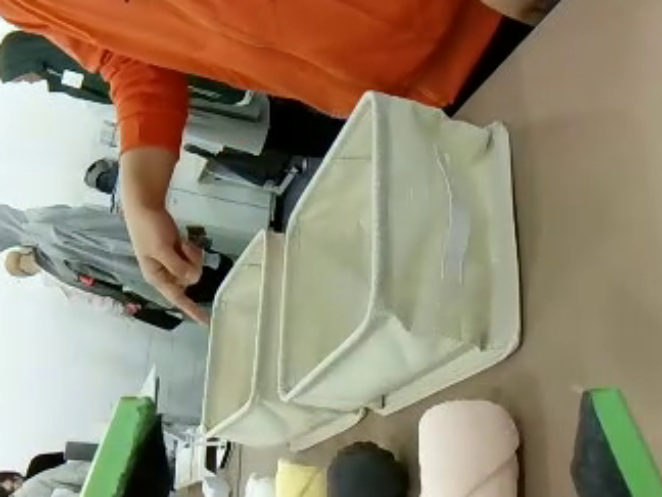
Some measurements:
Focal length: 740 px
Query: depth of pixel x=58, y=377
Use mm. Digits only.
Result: 5036
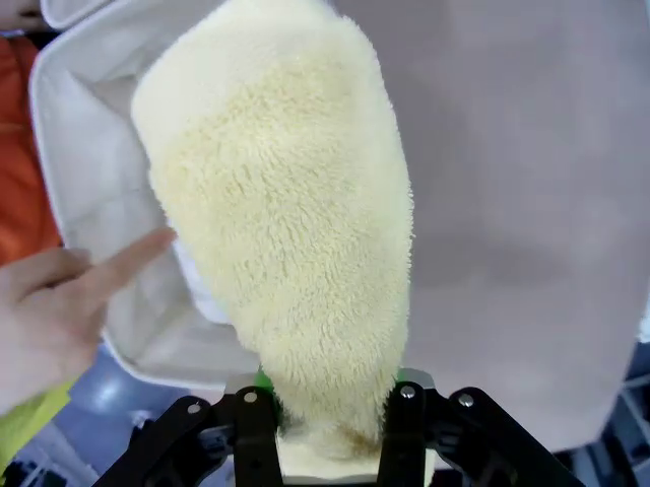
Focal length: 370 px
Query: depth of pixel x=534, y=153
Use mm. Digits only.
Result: 285
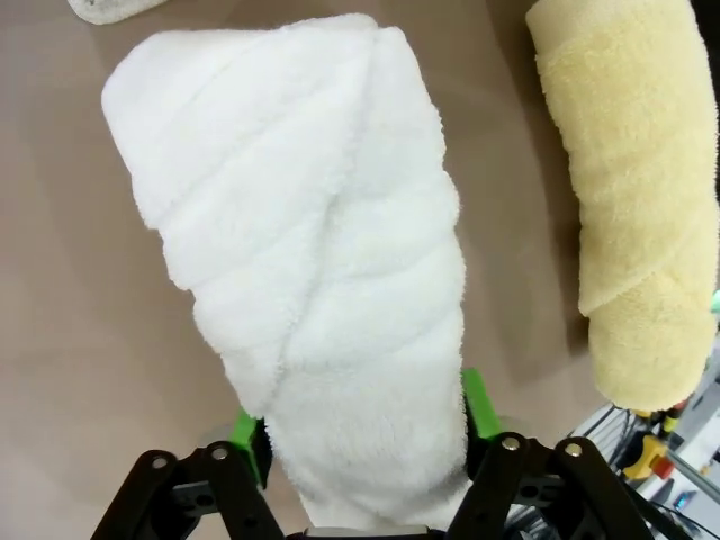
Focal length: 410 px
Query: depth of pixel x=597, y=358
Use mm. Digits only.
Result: 196
